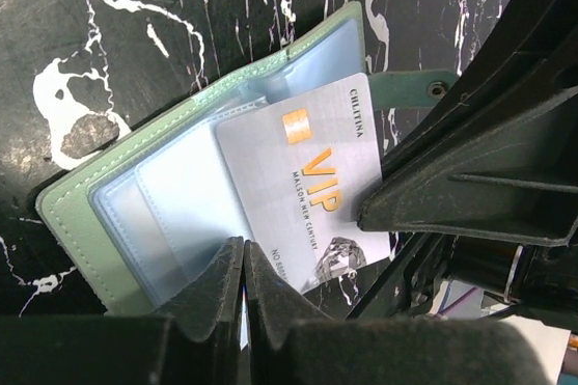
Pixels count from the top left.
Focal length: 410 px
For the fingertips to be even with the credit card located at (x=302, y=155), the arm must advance 2.3 cm.
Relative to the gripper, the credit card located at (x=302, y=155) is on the right.
